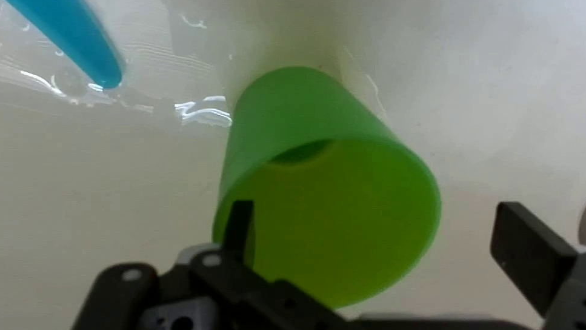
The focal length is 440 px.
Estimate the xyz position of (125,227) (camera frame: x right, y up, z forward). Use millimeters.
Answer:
(-89, -33, 234)

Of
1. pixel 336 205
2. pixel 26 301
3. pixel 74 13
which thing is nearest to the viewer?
pixel 74 13

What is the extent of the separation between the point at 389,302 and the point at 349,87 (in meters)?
0.161

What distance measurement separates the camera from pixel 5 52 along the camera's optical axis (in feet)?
0.588

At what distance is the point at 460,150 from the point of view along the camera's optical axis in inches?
9.42

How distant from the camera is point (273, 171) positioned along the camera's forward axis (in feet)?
0.741

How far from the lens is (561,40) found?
211mm

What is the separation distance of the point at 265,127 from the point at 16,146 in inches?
5.08

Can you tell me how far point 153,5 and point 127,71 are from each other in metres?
0.031

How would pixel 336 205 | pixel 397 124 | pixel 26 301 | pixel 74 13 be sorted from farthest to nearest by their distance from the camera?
pixel 26 301 → pixel 397 124 → pixel 336 205 → pixel 74 13

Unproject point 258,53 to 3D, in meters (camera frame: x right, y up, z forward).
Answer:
(-0.015, 0.049, 0.195)

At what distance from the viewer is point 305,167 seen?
0.746 feet

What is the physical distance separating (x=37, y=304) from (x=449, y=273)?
0.253 m

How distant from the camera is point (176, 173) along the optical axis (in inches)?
8.72

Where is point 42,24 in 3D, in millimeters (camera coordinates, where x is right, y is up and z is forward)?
(-97, 54, 171)

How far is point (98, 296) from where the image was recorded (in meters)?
0.099

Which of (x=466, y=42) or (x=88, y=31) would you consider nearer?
(x=88, y=31)

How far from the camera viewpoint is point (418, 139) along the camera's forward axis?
0.232 meters

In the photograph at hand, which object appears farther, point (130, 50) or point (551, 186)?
point (551, 186)

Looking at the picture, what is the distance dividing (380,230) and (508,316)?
0.693 feet

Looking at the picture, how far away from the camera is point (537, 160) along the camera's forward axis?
25.1 cm

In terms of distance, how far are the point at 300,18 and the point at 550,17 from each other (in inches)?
4.53

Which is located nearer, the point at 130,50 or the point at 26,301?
the point at 130,50
